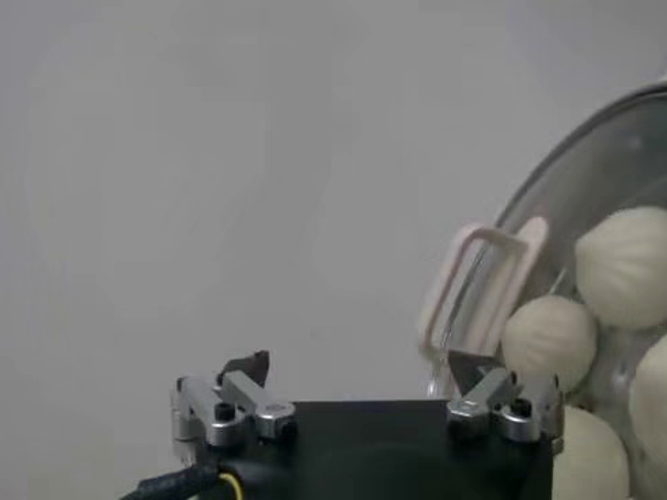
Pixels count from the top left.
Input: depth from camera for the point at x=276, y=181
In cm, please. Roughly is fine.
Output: ~59 cm
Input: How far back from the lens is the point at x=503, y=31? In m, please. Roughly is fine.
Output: ~0.60 m
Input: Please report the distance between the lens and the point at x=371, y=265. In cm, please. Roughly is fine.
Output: ~60 cm
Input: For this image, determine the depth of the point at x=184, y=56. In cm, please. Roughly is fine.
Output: ~59 cm
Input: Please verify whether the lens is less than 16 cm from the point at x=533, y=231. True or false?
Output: False
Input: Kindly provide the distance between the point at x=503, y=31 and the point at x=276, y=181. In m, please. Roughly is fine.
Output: ~0.37 m
